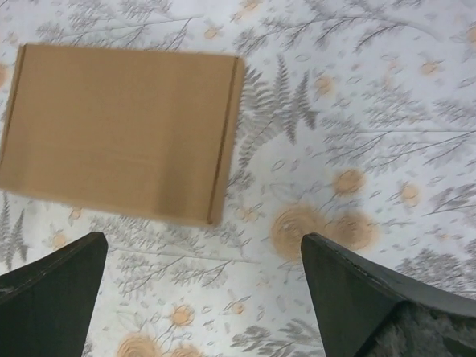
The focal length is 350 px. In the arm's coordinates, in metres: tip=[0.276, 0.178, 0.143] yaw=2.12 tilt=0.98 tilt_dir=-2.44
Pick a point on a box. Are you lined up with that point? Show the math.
Box: pixel (122, 114)
Going straight down, the gripper lands at: (243, 233)
Error right in the image: about -0.092 m
Error up in the image: about 0.096 m
Image right, in the arm's axes = (cos(yaw), sin(yaw)) = (cos(2.12), sin(2.12)) = (-0.522, 0.853)
Image up, in the arm's axes = (-sin(yaw), cos(yaw)) = (-0.853, -0.522)
Move = error right * image right + error up * image up = -0.092 * (-0.522, 0.853) + 0.096 * (-0.853, -0.522) = (-0.034, -0.129) m
Goal = tip + move = (0.276, 0.178) + (-0.034, -0.129) = (0.242, 0.049) m
Distance to move = sqrt((-0.034)^2 + (-0.129)^2) = 0.133 m
Lined up (within 0.02 m)? 0.133 >= 0.02, so no
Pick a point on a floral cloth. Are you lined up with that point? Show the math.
Floral cloth: pixel (390, 141)
Going straight down, the gripper lands at: (243, 233)
Error right in the image: about 0.116 m
Error up in the image: about 0.071 m
Image right, in the arm's axes = (cos(yaw), sin(yaw)) = (cos(2.12), sin(2.12)) = (-0.522, 0.853)
Image up, in the arm's axes = (-sin(yaw), cos(yaw)) = (-0.853, -0.522)
Move = error right * image right + error up * image up = 0.116 * (-0.522, 0.853) + 0.071 * (-0.853, -0.522) = (-0.121, 0.062) m
Goal = tip + move = (0.276, 0.178) + (-0.121, 0.062) = (0.155, 0.240) m
Distance to move = sqrt((-0.121)^2 + 0.062^2) = 0.136 m
Lined up (within 0.02 m)? 0.136 >= 0.02, so no
